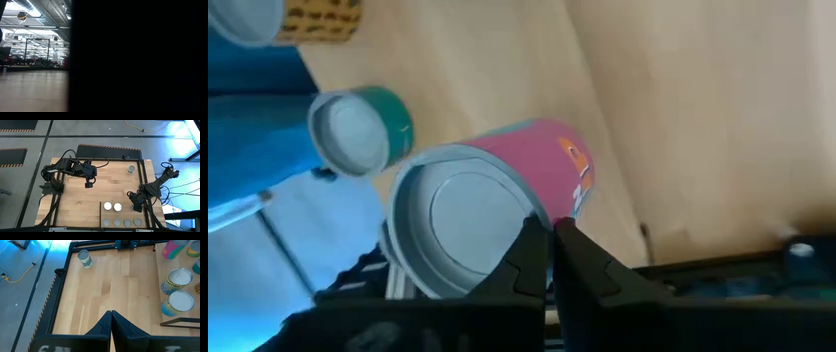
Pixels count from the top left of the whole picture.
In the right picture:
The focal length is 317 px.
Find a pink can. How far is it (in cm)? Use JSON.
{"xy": [522, 176], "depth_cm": 9.6}
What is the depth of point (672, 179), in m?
0.25
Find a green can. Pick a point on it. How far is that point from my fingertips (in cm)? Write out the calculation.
Where the fingertips would meet: pixel (553, 227), depth ≈ 10.9 cm
Green can: pixel (355, 132), depth ≈ 22.4 cm
Forward = object depth - fingertip depth = 22.4 - 10.9 = 11.5 cm
Right of the fingertips ≈ -13.0 cm
Down from the fingertips ≈ -4.8 cm
Distance = √(forward² + right² + down²) = √(11.5² + (-13.0)² + (-4.8)²) = 18.0 cm
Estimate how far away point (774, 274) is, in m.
0.23
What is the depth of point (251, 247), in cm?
169.7
